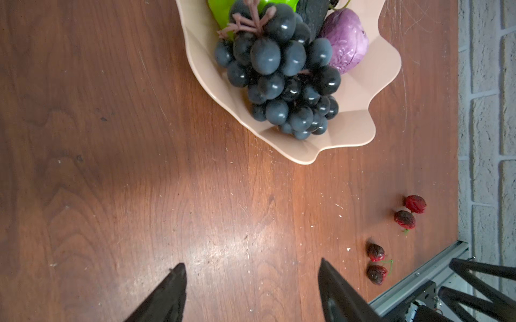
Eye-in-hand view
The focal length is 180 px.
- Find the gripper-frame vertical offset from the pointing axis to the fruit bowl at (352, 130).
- 0.032 meters up.
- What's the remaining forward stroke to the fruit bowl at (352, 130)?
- Around 0.128 meters.
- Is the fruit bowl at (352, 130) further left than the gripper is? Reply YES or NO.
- NO.
